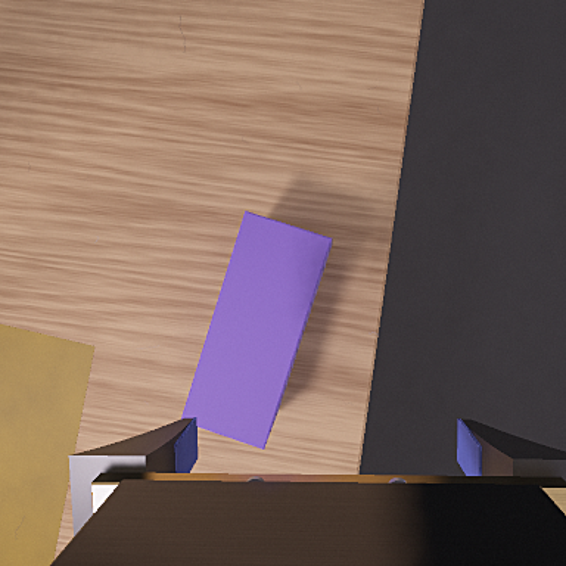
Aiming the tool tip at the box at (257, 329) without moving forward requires 1.5 in to the left and 0.8 in up.
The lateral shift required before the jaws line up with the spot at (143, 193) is 4.9 in to the left.
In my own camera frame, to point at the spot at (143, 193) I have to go up.
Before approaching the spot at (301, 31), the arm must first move 0.6 in to the left and 8.1 in up.
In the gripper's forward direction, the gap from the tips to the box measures 3.5 in.
